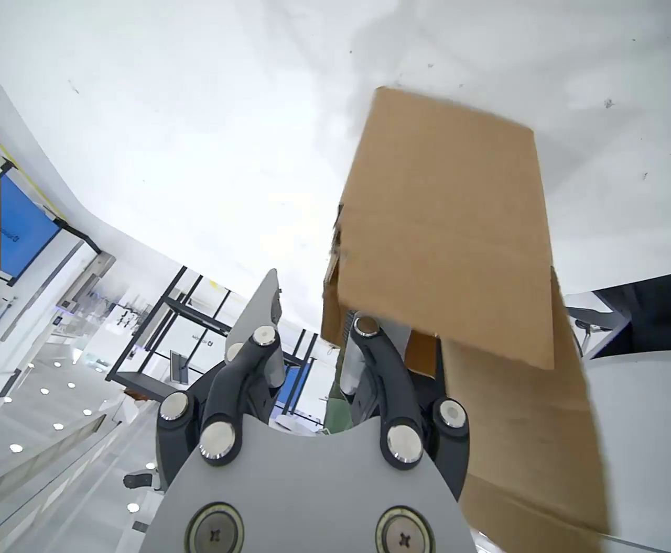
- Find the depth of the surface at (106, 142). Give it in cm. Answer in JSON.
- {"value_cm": 26.5}
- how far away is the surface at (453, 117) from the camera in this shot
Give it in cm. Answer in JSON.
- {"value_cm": 11.2}
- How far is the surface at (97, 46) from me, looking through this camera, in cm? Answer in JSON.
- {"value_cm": 16.3}
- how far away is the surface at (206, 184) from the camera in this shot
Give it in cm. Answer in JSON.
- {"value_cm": 26.6}
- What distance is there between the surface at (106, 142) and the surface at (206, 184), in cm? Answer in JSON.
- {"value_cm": 12.3}
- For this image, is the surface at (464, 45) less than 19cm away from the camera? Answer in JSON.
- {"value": true}
